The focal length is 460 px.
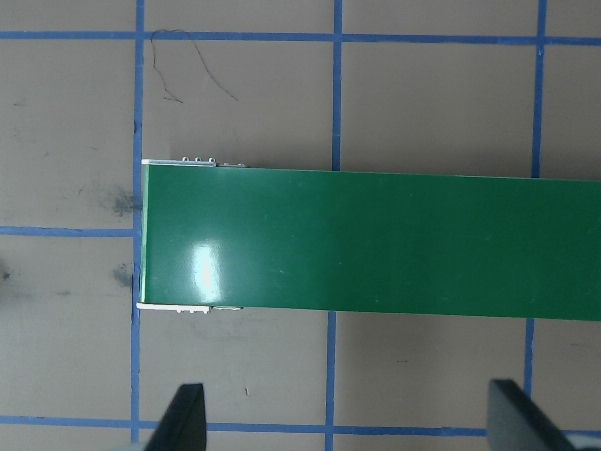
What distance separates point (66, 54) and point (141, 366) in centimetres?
39.5

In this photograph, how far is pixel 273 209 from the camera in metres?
0.493

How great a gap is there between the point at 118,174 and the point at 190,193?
0.436 feet

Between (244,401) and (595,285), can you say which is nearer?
(595,285)

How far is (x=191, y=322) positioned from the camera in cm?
57.3

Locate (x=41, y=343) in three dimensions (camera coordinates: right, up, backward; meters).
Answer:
(-0.322, -0.147, -0.581)

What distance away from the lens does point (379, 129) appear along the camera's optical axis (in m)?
0.558

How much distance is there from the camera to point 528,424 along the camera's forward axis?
0.385ft

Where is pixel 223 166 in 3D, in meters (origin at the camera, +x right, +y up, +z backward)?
(-0.082, 0.063, -0.495)

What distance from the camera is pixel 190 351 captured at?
0.574m

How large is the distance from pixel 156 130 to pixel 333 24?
0.251 m

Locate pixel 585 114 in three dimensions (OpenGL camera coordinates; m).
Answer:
(0.344, 0.134, -0.549)

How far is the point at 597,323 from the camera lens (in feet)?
1.819

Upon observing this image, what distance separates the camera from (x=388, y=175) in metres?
0.487

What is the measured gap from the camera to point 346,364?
1.861 feet

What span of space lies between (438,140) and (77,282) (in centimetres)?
47.6

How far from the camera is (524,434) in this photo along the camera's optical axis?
0.120 meters

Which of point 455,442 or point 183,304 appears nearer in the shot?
point 183,304

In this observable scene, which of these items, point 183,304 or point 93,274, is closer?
point 183,304

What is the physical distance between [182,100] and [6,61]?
0.224 m

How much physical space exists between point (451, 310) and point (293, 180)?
217mm
